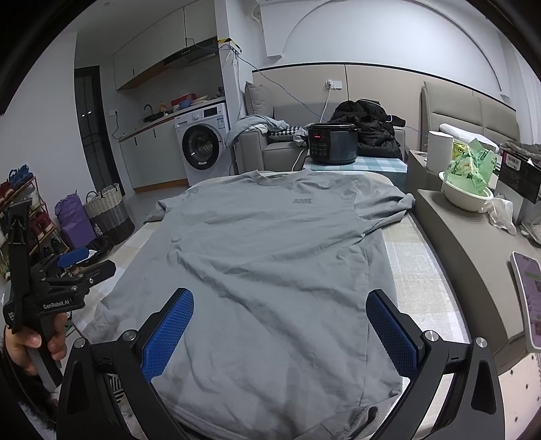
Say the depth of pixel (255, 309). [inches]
10.0 in
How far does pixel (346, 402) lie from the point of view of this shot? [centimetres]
14.2 cm
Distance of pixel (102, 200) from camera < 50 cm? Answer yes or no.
No
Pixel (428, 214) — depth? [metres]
0.336 m
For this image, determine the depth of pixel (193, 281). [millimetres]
309 mm
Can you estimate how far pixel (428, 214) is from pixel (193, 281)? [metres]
0.448 m
